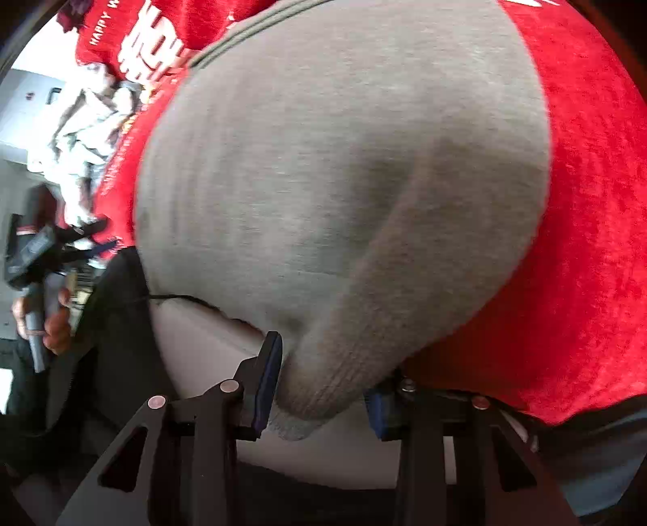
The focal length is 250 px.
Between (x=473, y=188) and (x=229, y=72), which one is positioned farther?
(x=229, y=72)

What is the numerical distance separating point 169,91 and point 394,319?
0.641 meters

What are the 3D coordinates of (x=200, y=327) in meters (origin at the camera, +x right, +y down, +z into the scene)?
(-0.103, 0.045, 0.201)

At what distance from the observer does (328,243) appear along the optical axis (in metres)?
0.095

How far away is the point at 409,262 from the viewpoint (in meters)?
0.068

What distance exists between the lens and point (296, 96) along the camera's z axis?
0.312ft

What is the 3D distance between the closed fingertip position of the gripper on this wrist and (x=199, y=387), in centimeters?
12.9

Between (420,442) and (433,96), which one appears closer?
(420,442)

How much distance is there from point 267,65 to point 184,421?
0.593 feet

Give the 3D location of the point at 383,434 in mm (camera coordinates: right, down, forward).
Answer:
(20, 48, 63)

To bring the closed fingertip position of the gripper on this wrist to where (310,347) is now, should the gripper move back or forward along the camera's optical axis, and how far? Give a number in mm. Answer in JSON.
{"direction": "back", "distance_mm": 40}

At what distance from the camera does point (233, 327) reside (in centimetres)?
18.6

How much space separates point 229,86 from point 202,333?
7.85 inches

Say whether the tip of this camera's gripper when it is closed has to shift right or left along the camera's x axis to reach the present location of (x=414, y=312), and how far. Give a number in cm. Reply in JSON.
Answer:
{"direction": "right", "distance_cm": 2.8}

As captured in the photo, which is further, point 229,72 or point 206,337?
point 206,337

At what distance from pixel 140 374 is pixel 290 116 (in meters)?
0.261

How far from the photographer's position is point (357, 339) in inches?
3.00

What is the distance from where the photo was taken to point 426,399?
0.067m

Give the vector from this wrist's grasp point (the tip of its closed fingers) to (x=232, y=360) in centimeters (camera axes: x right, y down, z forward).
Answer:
(-6.5, 2.7, 4.4)

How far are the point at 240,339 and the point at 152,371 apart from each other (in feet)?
0.414

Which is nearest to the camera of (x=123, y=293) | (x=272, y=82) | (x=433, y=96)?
(x=433, y=96)

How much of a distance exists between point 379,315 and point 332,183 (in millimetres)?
51

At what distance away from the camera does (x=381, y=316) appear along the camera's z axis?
0.239 feet

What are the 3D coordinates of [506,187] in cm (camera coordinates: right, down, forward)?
(6.2, -2.9, 6.0)

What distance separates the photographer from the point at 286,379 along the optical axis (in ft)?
0.314

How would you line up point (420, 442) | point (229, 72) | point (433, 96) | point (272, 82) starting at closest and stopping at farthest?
point (420, 442), point (433, 96), point (272, 82), point (229, 72)

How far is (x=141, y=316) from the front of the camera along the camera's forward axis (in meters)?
0.247
